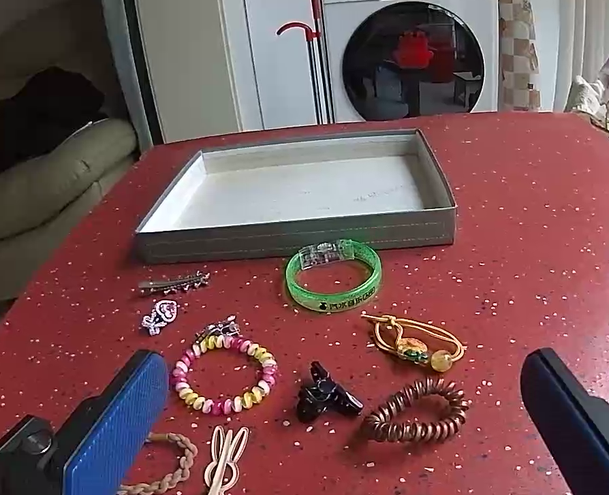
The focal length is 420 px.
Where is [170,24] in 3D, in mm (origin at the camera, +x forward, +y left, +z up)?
(1031, 394, 625)

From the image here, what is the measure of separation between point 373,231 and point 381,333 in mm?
100

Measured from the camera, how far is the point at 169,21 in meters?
1.024

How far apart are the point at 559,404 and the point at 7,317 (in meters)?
0.455

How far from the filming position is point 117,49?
1091 millimetres

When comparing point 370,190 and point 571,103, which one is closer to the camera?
point 370,190

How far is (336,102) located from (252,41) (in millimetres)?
369

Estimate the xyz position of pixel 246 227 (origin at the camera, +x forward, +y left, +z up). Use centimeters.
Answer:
(35.2, 4.9, 1.7)

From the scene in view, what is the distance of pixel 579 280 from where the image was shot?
27.9 centimetres

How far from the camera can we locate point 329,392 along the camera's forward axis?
0.223 meters

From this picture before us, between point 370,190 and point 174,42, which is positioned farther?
point 174,42

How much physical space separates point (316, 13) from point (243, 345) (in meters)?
1.088

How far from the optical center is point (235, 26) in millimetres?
1142

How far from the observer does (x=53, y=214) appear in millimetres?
1000

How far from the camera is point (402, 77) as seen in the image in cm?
132.3

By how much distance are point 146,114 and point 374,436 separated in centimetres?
125.1

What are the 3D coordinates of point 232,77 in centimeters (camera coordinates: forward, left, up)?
(112.0, 21.3, 48.1)

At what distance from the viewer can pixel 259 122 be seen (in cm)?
145.1

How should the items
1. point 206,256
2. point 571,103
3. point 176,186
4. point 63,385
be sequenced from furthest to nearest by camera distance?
point 571,103 → point 176,186 → point 206,256 → point 63,385

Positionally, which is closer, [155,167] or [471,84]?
[155,167]

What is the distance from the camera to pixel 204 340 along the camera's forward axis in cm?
28.2

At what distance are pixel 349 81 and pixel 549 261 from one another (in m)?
1.196

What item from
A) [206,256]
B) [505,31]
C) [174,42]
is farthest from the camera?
[505,31]
